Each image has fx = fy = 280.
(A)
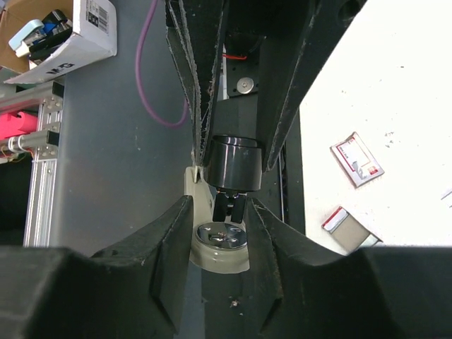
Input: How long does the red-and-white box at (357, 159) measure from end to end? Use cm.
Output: 6.4
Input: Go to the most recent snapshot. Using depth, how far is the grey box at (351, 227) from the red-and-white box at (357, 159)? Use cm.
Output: 9.2
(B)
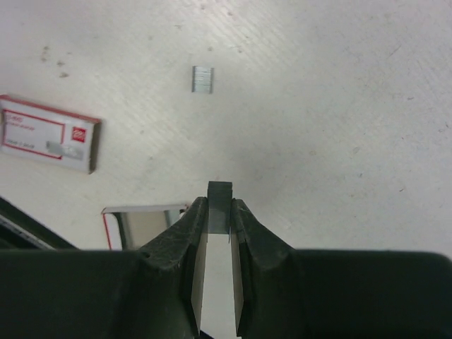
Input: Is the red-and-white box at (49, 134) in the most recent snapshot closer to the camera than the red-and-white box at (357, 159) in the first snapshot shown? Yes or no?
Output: Yes
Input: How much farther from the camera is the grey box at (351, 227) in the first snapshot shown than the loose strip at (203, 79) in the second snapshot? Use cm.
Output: 17.8
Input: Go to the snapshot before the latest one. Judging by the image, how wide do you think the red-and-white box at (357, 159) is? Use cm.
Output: 3.9
